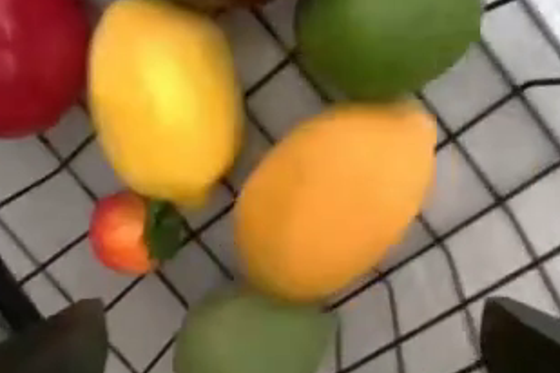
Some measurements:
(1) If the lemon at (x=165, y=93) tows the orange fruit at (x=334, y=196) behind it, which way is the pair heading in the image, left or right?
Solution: left
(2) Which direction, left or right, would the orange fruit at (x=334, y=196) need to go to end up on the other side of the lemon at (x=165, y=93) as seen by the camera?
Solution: left
